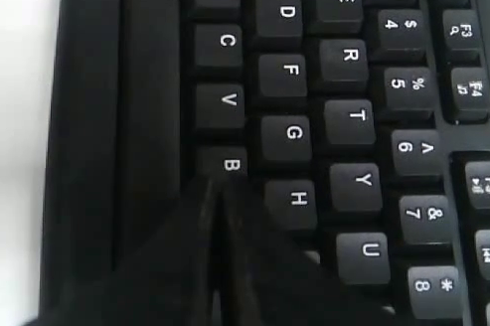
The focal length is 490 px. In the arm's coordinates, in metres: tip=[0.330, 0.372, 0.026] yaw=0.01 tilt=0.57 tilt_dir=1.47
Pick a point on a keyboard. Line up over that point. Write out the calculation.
Keyboard: pixel (299, 36)
Going straight down, the gripper lands at: (212, 234)
Offset right in the image ≈ 0.026 m
Offset up in the image ≈ 0.059 m
Image right, in the arm's axes = (cos(yaw), sin(yaw)) = (cos(0.01), sin(0.01)) = (1.000, 0.010)
Image up, in the arm's axes = (-sin(yaw), cos(yaw)) = (-0.010, 1.000)
Move = offset right × image right + offset up × image up = 0.026 × (1.000, 0.010) + 0.059 × (-0.010, 1.000) = (0.025, 0.059) m
Goal = tip + move = (0.330, 0.372) + (0.025, 0.059) = (0.355, 0.431) m
Length of the move = √(0.025² + 0.059²) = 0.064 m
Already lined up (within 0.02 m)? 0.064 ≥ 0.02, so no
